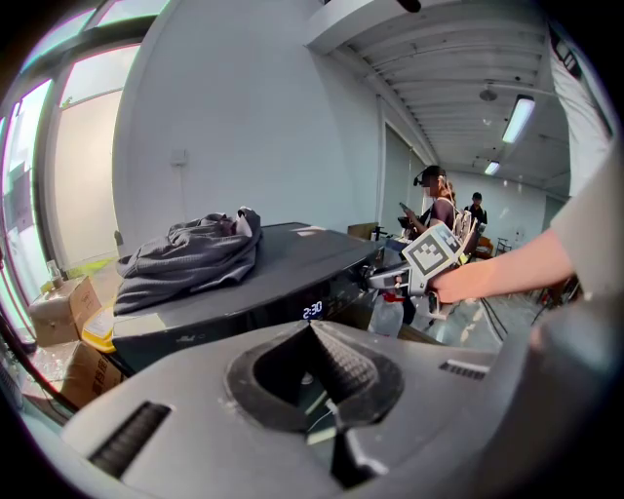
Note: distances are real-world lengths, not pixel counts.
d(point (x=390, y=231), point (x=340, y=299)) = 2.51 metres
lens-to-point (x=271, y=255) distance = 0.33 metres
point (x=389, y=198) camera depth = 2.05 metres
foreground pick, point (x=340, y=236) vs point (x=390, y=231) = Point (x=340, y=236)
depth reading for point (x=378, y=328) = 0.77 metres
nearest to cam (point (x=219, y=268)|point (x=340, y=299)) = Point (x=219, y=268)
